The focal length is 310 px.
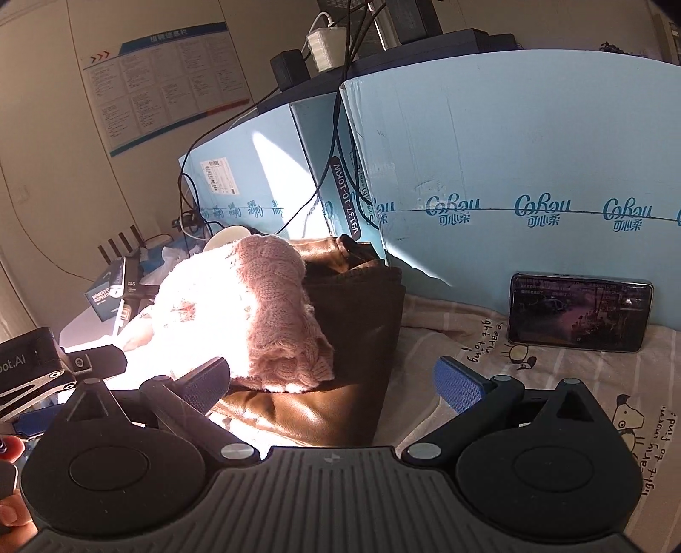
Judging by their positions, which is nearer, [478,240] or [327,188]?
[478,240]

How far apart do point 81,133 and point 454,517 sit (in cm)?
226.6

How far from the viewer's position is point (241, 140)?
0.446 meters

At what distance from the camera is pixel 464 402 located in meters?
0.098

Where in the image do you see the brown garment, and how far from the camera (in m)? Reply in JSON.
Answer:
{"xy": [353, 340], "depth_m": 0.290}

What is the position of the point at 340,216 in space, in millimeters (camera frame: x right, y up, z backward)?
(15, 88, -414)

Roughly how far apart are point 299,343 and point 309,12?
11.629 ft

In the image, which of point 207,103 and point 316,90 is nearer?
point 316,90

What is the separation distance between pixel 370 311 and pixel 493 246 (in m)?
0.140

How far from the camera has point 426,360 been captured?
30.3cm

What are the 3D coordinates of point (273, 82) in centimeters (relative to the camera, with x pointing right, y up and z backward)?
(-47.8, 172.4, -230.7)

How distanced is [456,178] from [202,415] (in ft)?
0.915

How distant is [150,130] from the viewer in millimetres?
1704

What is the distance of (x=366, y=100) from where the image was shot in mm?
266

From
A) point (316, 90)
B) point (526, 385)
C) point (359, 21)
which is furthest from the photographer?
point (316, 90)

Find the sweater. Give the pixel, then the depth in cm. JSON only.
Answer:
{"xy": [256, 315], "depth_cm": 26.7}

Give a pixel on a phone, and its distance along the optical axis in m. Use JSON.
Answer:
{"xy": [581, 313], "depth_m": 0.242}

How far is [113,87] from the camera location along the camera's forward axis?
1424 mm

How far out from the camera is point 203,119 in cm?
195.9

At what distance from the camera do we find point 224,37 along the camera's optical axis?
6.142 ft
